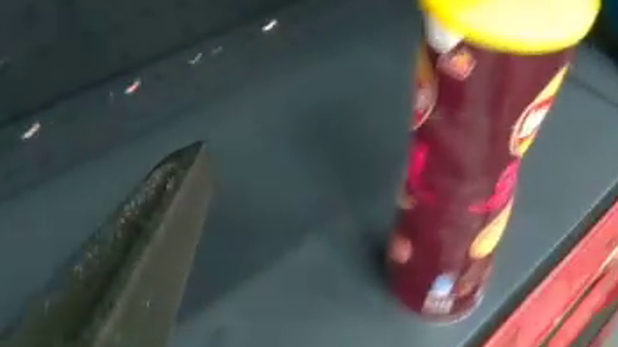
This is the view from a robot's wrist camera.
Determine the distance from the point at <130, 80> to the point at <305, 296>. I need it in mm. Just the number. 225
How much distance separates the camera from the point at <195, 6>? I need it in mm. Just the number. 491
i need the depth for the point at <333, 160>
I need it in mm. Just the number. 418
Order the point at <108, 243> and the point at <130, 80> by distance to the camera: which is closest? point at <108, 243>
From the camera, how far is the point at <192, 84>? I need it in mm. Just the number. 460
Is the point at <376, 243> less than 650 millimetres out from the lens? yes
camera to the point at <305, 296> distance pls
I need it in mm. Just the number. 344
